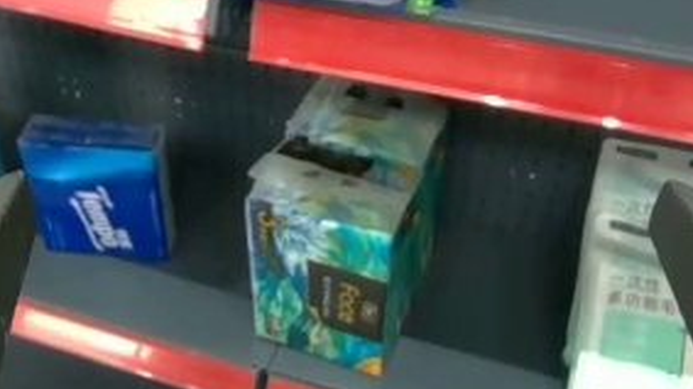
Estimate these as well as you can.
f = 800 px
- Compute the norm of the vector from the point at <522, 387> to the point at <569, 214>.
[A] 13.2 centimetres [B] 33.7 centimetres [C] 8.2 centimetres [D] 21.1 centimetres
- D
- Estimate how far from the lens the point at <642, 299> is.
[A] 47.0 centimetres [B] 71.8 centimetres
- B
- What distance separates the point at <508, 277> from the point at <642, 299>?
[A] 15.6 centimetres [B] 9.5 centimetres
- A
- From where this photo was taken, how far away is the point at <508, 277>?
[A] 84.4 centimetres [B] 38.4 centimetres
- A
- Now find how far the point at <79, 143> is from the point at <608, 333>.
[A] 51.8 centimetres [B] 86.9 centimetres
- A
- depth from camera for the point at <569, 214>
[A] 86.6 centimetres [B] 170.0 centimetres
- A
